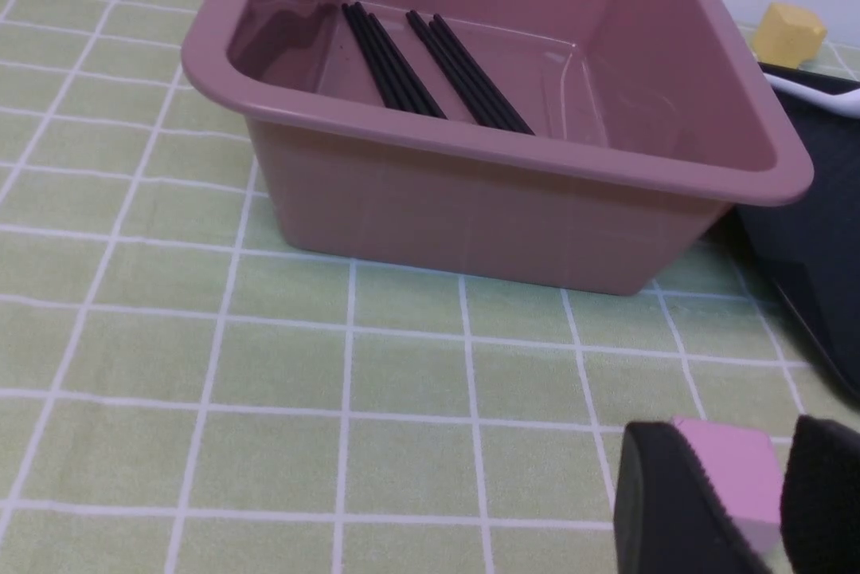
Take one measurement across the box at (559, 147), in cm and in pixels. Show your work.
Actual size ~ 21.4 cm
Endpoints: (254, 147), (803, 147)
Size in the image = 803 - 254 = 549 px
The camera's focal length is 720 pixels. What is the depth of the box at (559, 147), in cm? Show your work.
Distance from the camera = focal length * actual size / size in the image = 720 * 21.4 / 549 = 28.1 cm
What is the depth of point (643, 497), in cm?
9.4
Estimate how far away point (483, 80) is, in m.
0.44
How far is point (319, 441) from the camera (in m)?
0.26
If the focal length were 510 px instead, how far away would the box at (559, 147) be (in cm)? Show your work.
Distance from the camera = focal length * actual size / size in the image = 510 * 21.4 / 549 = 19.9 cm
